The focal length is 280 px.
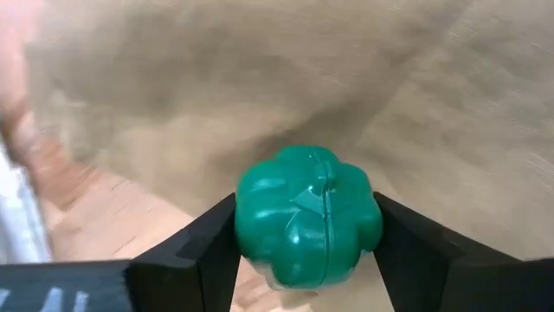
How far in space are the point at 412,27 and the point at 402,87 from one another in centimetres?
1.9

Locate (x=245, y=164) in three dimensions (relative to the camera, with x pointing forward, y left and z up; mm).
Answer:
(119, 16, -3)

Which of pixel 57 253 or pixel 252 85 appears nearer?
pixel 252 85

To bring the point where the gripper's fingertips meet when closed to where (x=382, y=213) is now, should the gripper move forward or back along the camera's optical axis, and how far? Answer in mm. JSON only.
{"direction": "back", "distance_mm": 20}

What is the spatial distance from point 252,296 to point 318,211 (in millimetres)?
133

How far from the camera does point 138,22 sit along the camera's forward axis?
0.090 m

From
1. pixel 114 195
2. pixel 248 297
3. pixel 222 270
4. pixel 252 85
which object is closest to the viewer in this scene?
pixel 222 270

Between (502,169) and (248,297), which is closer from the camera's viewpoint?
(502,169)

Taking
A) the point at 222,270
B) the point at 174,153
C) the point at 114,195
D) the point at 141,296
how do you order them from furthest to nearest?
the point at 114,195 → the point at 174,153 → the point at 222,270 → the point at 141,296

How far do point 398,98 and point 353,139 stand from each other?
0.88 inches

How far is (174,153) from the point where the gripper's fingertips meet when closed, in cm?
6.3

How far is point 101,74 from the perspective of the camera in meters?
0.105

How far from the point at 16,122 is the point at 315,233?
15.8 centimetres

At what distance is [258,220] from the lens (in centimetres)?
7.8

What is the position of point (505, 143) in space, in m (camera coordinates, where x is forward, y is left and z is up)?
(0.098, -0.078, 0.004)

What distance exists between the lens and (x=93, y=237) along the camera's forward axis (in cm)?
17.3

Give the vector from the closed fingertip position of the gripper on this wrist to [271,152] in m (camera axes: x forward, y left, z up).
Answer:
(0.005, 0.015, 0.020)

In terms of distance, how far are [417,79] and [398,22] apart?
20mm

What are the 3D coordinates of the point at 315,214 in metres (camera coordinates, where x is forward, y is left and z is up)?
(0.077, -0.009, -0.016)

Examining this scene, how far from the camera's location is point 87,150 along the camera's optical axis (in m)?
0.134

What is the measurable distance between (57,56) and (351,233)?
120 mm

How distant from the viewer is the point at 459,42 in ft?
0.273

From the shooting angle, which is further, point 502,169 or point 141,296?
point 502,169

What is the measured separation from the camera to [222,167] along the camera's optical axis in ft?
0.398

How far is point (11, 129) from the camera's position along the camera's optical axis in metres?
0.139

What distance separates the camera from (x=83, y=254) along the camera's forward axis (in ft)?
0.604

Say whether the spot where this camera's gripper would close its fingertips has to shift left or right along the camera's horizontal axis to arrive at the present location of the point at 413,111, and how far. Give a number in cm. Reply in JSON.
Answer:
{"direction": "right", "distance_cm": 3.6}
